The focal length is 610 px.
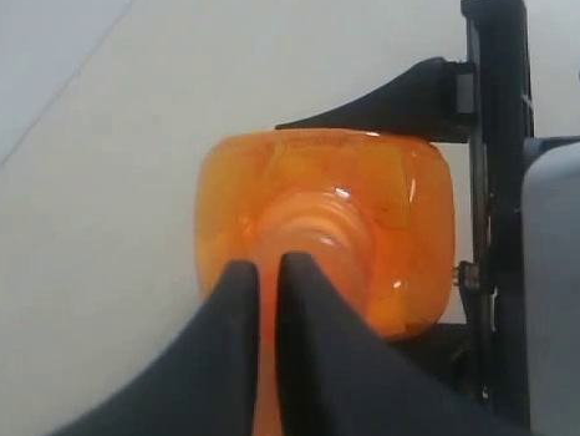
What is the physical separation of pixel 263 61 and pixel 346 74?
6.4 centimetres

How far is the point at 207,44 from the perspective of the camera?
1.527ft

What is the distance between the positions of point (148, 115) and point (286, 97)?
103 millimetres

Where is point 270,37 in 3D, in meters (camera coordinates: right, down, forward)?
(-0.015, -0.138, 0.462)

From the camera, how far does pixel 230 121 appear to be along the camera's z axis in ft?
1.439

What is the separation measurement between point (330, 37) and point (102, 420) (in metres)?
0.422

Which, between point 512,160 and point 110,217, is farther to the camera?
point 110,217

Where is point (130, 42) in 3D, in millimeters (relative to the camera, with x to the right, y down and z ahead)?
(-126, -138, 472)

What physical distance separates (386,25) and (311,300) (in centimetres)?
39.1

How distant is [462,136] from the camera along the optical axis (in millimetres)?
210

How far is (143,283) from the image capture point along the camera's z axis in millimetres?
400

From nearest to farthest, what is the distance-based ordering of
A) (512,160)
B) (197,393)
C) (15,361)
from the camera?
(197,393), (512,160), (15,361)

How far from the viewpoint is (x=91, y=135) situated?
44.5cm

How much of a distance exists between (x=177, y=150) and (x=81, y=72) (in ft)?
0.355

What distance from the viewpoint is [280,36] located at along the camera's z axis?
0.461 metres

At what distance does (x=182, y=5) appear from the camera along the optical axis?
18.94 inches

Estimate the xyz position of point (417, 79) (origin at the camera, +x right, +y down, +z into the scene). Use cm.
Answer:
(4.2, -4.5, 19.9)

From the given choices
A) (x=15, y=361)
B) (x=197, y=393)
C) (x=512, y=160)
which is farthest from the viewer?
(x=15, y=361)

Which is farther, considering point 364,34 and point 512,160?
point 364,34

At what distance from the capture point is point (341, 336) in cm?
9.2

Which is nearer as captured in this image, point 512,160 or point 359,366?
point 359,366

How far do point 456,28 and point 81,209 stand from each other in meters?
0.301

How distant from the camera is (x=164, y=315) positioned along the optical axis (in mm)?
390
